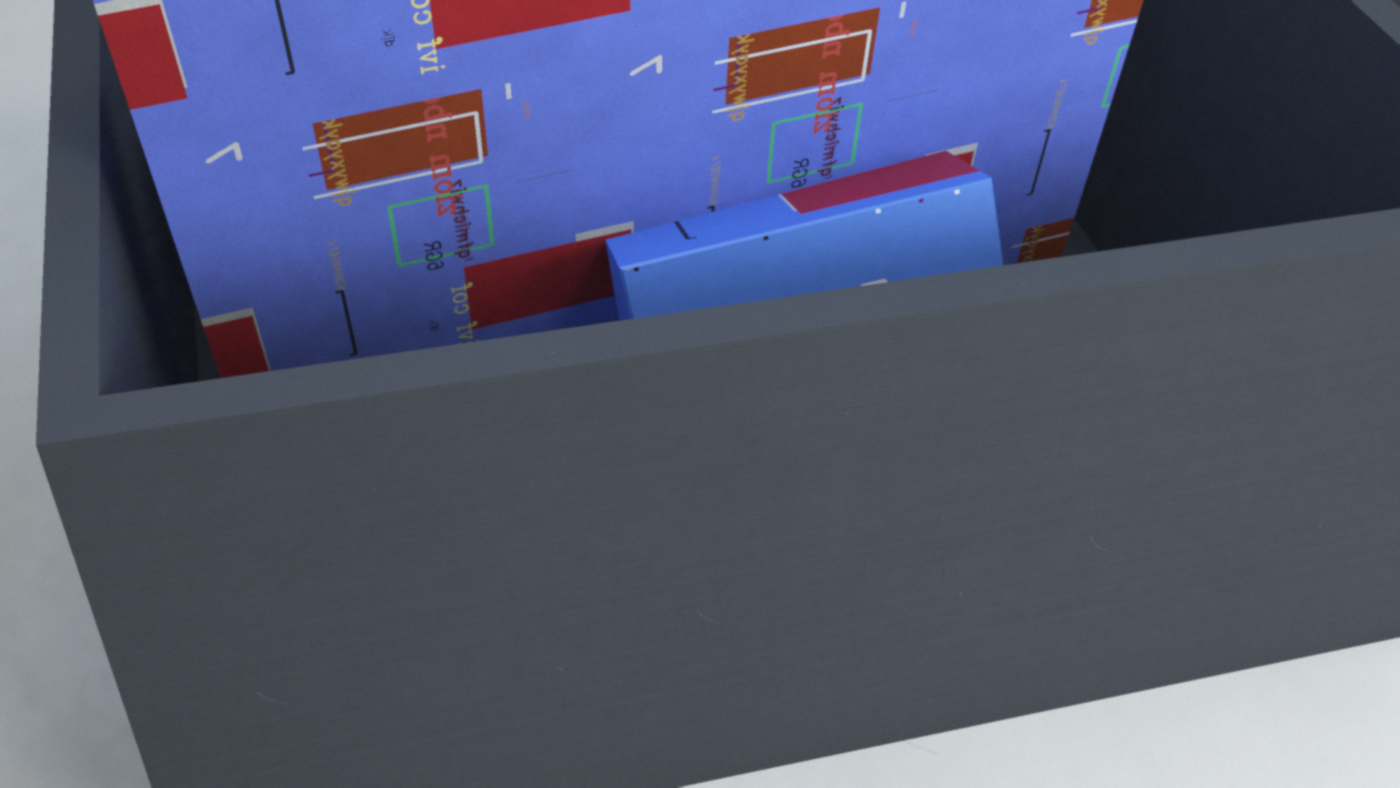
How far does the spot at pixel column 194, row 340 lie from the point of view of this shot in cm? No need to be exact. Tell me briefly. About 60 cm from the camera.
Find the depth of the spot at pixel column 523, row 123. (in cm) No need to be exact. Tell me briefly. Maybe 42 cm.
What is the depth value of the spot at pixel column 21, row 713 in cm? No need to be exact. Tell me briefly. Looks like 49 cm.
